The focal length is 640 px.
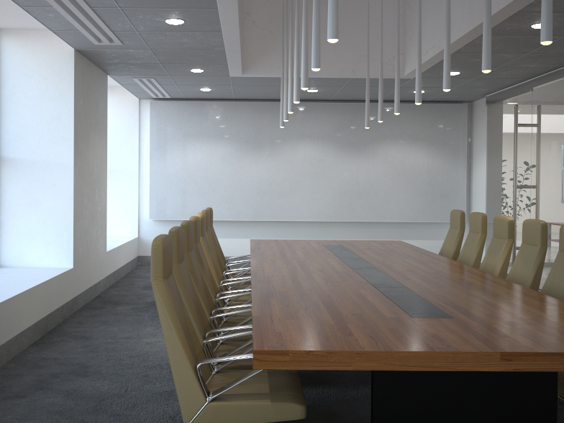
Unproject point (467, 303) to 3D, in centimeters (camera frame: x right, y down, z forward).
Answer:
(133, 66, 467)

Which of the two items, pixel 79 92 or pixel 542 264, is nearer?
pixel 542 264

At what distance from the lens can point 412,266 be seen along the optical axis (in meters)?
6.72

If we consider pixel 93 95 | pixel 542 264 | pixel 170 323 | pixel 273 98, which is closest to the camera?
pixel 170 323

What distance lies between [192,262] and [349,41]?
19.8 ft

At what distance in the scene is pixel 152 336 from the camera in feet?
23.7

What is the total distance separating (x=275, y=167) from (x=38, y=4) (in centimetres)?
751

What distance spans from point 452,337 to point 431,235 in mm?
10312

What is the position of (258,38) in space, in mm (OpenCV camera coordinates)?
(-375, -2777, 10160)

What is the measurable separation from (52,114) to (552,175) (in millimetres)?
7402

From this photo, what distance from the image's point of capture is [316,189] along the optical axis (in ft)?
43.7

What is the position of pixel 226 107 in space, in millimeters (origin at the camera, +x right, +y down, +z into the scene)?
(-1157, -2157, 13141)

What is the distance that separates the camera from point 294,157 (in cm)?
1326

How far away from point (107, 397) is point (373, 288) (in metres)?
2.33

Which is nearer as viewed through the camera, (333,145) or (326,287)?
(326,287)

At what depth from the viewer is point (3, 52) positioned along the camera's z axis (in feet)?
26.9

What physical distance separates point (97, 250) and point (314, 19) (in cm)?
609

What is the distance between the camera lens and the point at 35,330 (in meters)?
6.88

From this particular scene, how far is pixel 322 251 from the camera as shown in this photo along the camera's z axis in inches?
319

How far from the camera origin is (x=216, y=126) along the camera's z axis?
13149mm

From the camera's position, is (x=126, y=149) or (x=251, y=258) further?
(x=126, y=149)

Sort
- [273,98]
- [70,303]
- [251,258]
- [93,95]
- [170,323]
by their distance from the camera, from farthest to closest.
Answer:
[273,98], [93,95], [70,303], [251,258], [170,323]

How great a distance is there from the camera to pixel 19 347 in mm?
6406
